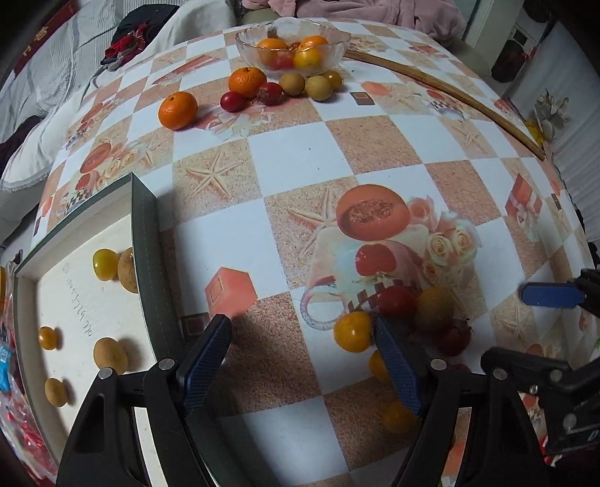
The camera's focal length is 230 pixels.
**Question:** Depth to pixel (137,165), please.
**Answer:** 16.1 cm from the camera.

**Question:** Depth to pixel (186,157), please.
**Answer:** 16.0 cm from the camera.

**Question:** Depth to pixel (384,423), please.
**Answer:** 9.9 cm from the camera.

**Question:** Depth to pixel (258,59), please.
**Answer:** 16.2 cm from the camera.

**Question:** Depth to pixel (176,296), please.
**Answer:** 12.7 cm from the camera.

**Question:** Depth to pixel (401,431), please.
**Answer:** 9.1 cm from the camera.

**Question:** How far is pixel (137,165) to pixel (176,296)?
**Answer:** Close to 13.5 cm.

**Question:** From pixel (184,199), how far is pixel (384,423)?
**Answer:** About 19.6 cm, straight-line.

